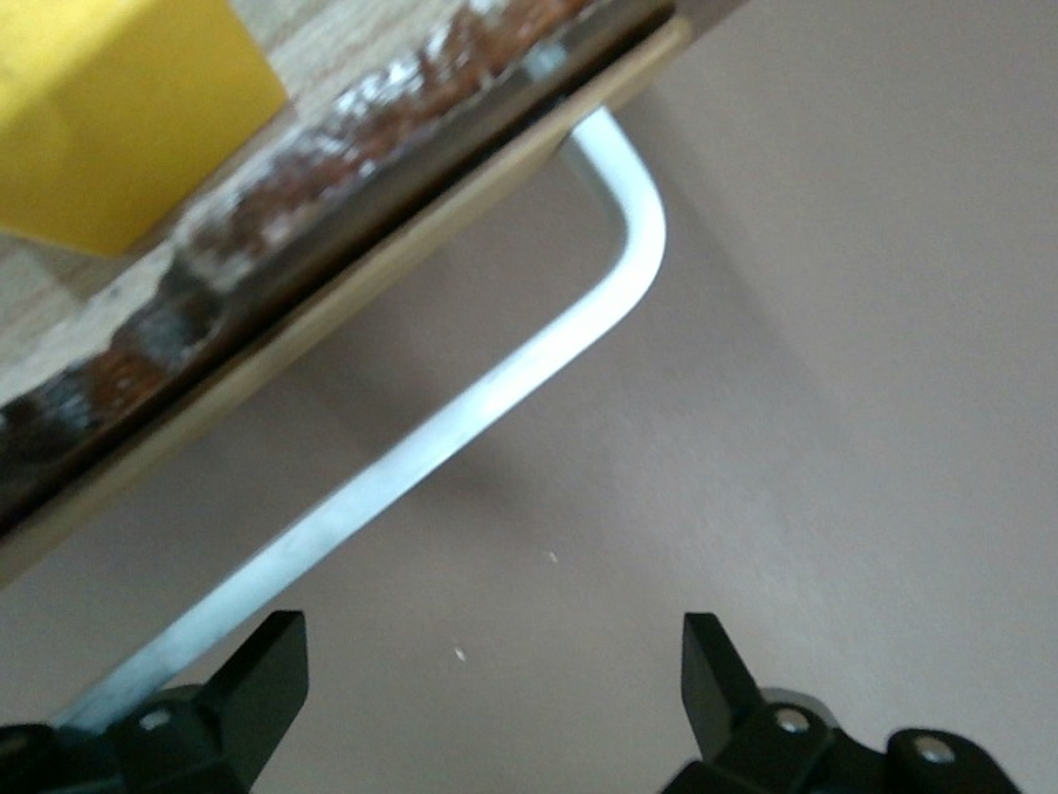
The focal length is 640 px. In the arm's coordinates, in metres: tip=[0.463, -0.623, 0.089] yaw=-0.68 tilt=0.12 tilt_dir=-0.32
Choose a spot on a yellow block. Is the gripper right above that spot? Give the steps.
Yellow block: pixel (129, 98)
Going straight down, the gripper lands at: (483, 545)
Offset right in the picture ≈ -0.090 m
Offset up in the picture ≈ 0.142 m
Picture right, in the arm's axes = (cos(yaw), sin(yaw)) = (cos(-0.68), sin(-0.68)) = (0.778, -0.629)
Picture up, in the arm's axes = (-sin(yaw), cos(yaw)) = (0.629, 0.778)
Move = offset right · picture right + offset up · picture up = -0.090 · (0.778, -0.629) + 0.142 · (0.629, 0.778) = (0.019, 0.167) m
New position = tip + move = (0.463, -0.623) + (0.019, 0.167) = (0.482, -0.456) m
Distance to move = √(0.019² + 0.167²) = 0.168 m
Lined up (within 0.02 m)? 0.168 ≥ 0.02, so no
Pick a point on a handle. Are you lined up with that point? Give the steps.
Handle: pixel (597, 149)
Going straight down, the gripper lands at: (483, 545)
Offset right in the picture ≈ 0.019 m
Offset up in the picture ≈ 0.112 m
Picture right, in the arm's axes = (cos(yaw), sin(yaw)) = (cos(-0.68), sin(-0.68)) = (0.778, -0.629)
Picture up, in the arm's axes = (-sin(yaw), cos(yaw)) = (0.629, 0.778)
Move = offset right · picture right + offset up · picture up = 0.019 · (0.778, -0.629) + 0.112 · (0.629, 0.778) = (0.085, 0.075) m
New position = tip + move = (0.463, -0.623) + (0.085, 0.075) = (0.548, -0.548) m
Distance to move = √(0.085² + 0.075²) = 0.113 m
Lined up (within 0.02 m)? 0.113 ≥ 0.02, so no
